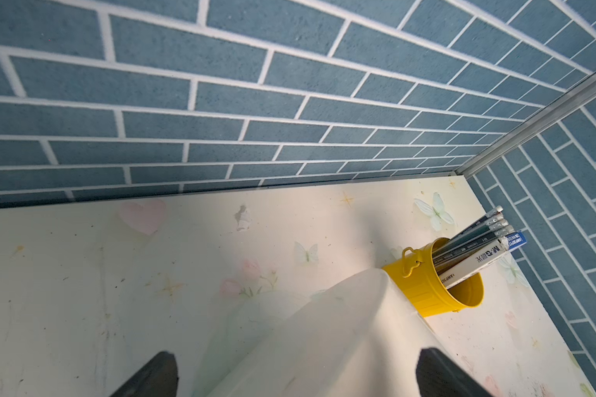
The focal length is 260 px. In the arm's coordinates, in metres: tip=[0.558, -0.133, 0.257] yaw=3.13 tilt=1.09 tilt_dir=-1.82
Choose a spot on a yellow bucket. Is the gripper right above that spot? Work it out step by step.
Yellow bucket: pixel (438, 291)
Spot straight below the gripper: (202, 374)
Offset right in the picture ≈ 0.270 m
Offset up in the picture ≈ 0.088 m
Picture right, in the arm's axes = (cos(yaw), sin(yaw)) = (cos(3.13), sin(3.13)) = (-1.000, 0.012)
Picture up, in the arm's axes = (-sin(yaw), cos(yaw)) = (-0.012, -1.000)
Move = offset right × picture right + offset up × picture up = 0.270 × (-1.000, 0.012) + 0.088 × (-0.012, -1.000) = (-0.271, -0.085) m
Target = tip + move = (0.558, -0.133) + (-0.271, -0.085) = (0.287, -0.218) m
Distance to move = √((-0.271)² + (-0.085)²) = 0.284 m
Lined up (within 0.02 m)? 0.284 ≥ 0.02, so no
